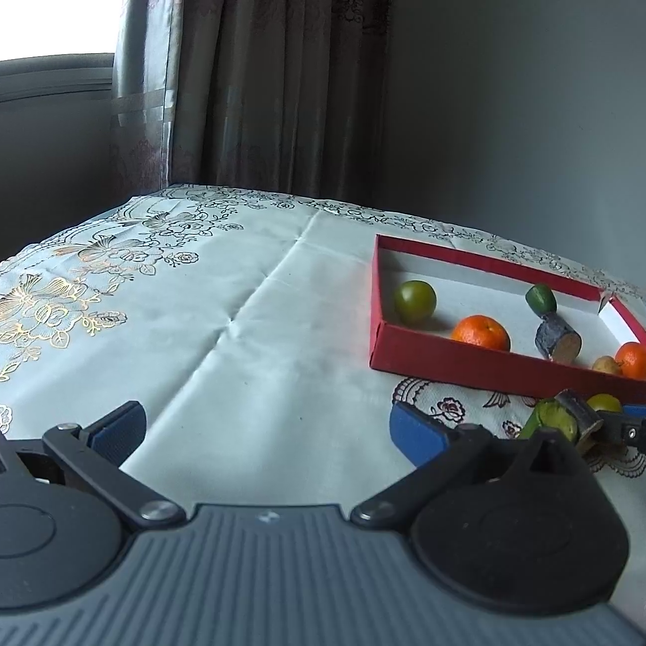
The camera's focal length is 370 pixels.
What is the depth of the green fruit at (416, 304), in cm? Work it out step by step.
Actual span ≈ 3.2 cm
Edges: (407, 281), (423, 320)
Span in the image = √((423 - 407)² + (320 - 281)²) = 42 px
Distance from the camera = focal length × actual span / span in the image = 370 × 3.2 / 42 = 28.2 cm
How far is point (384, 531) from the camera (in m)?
0.055
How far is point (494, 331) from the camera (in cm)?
21.1
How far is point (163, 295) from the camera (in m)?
0.289
